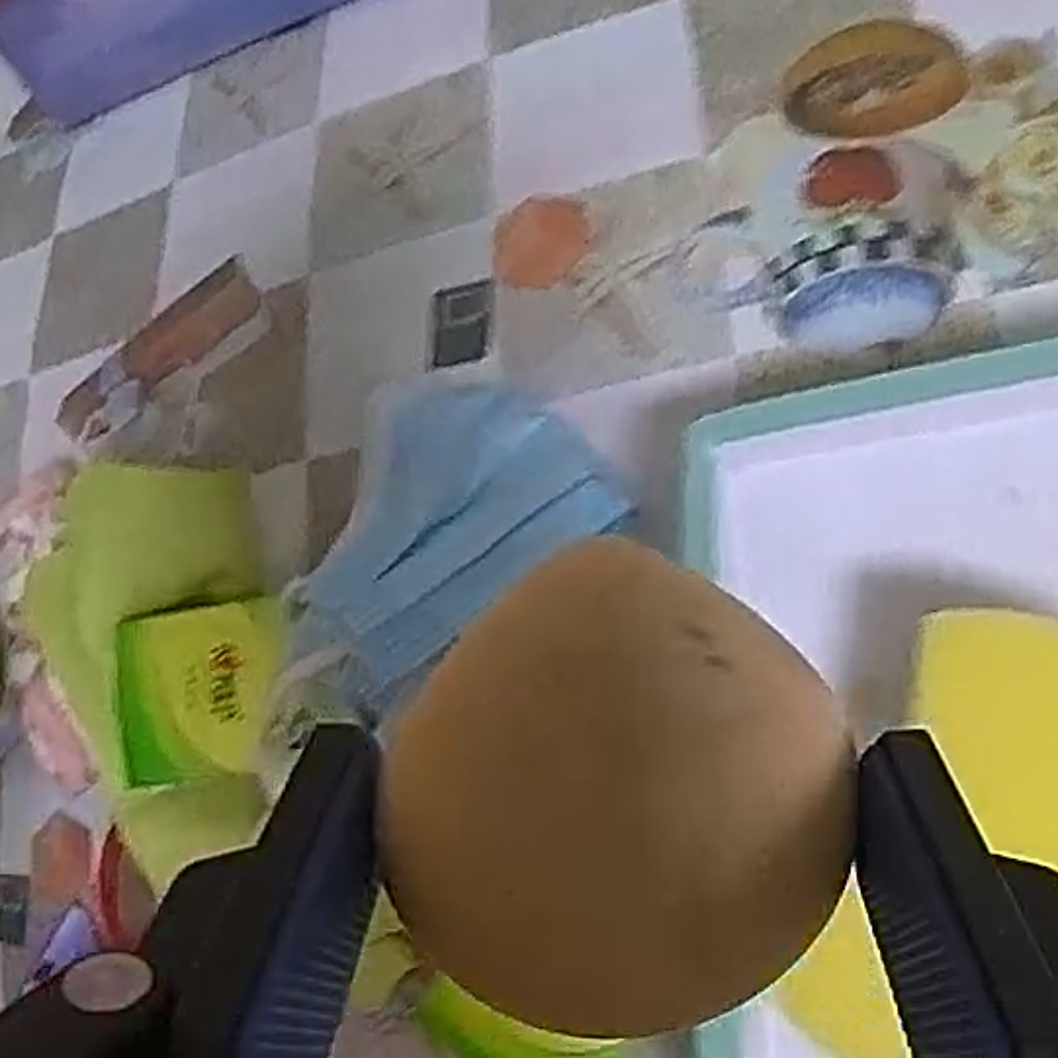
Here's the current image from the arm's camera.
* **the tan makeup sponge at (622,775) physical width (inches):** 1.8
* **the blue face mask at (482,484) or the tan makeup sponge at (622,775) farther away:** blue face mask
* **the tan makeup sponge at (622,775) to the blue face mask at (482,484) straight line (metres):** 0.187
